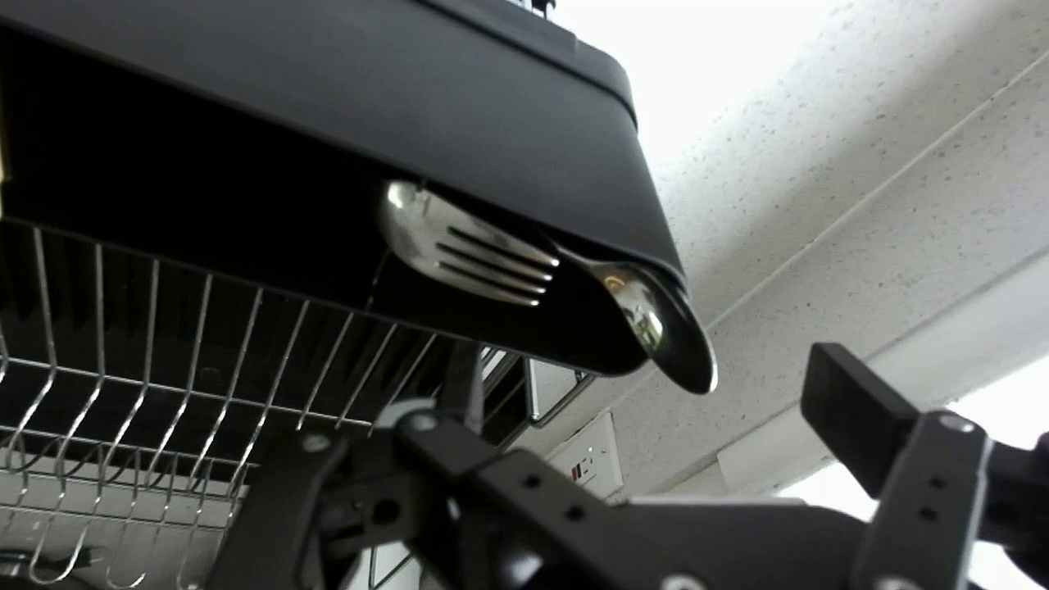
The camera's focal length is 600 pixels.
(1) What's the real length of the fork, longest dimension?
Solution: 5.2 centimetres
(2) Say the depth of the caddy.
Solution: 19.6 centimetres
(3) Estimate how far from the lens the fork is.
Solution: 16.7 centimetres
